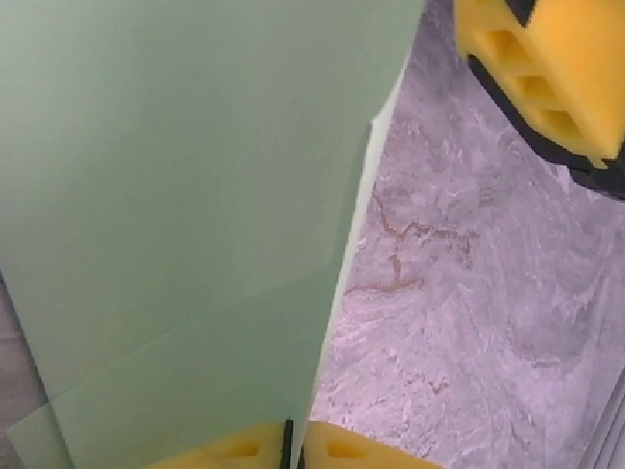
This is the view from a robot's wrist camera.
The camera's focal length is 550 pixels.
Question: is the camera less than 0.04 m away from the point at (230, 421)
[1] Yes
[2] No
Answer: 2

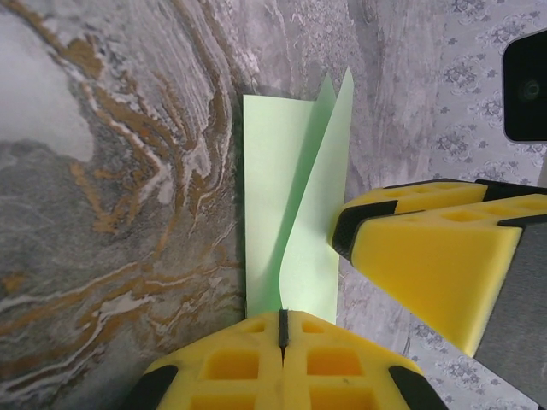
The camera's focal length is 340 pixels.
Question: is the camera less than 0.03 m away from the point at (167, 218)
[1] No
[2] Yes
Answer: 1

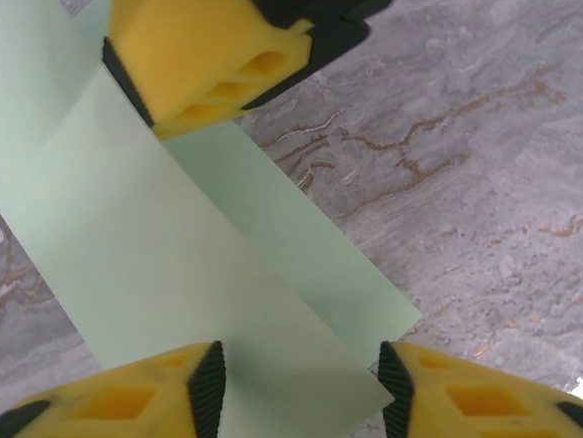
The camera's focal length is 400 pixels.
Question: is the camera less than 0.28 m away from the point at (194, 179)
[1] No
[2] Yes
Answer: 2

